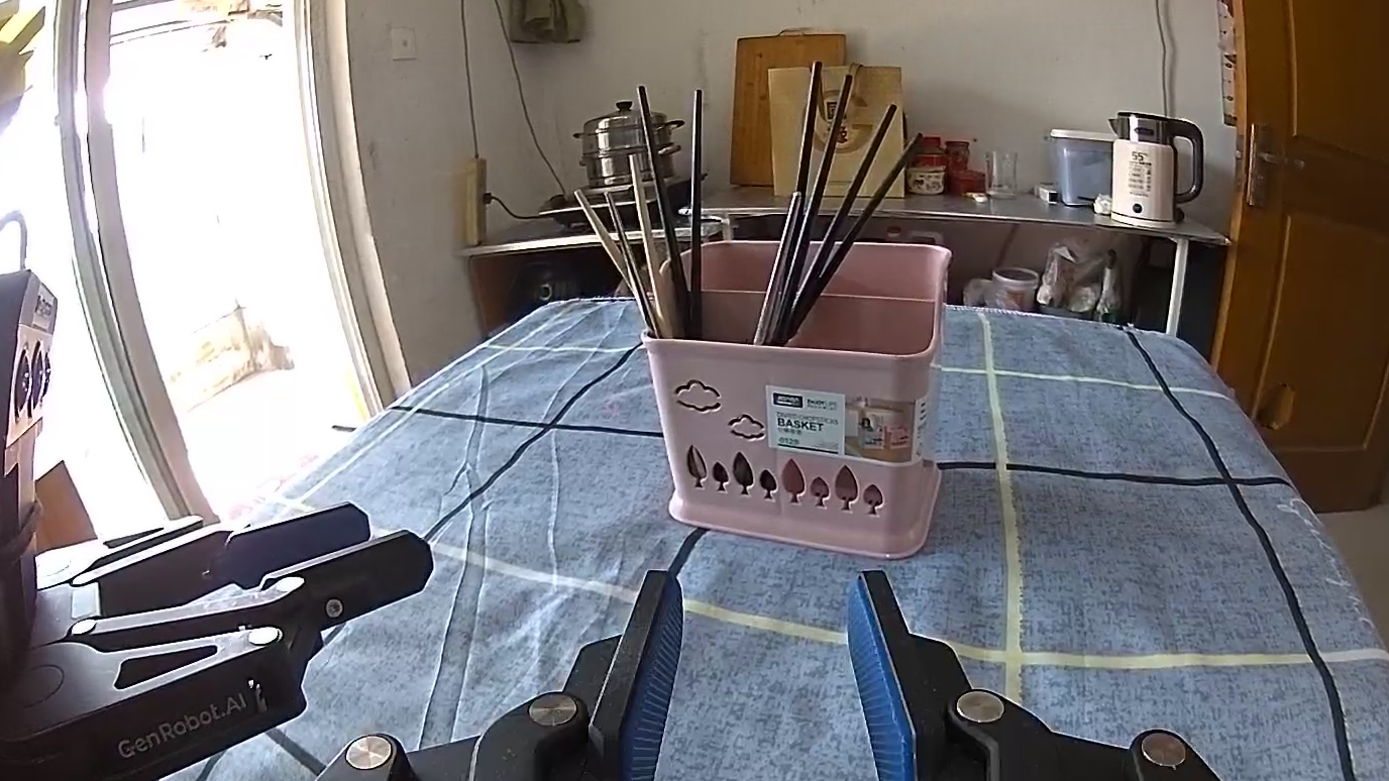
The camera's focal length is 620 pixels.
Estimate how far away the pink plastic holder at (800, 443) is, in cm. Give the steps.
Real size ≈ 14.0 cm
Opposite edges: (655, 390), (933, 402)
Size in the image = √((933 - 655)² + (402 - 390)²) = 278 px
Depth = focal length × real size / size in the image = 620 × 14.0 / 278 = 31.2 cm
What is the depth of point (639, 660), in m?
0.092
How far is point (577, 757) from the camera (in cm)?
7.2
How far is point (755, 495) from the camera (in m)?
0.329
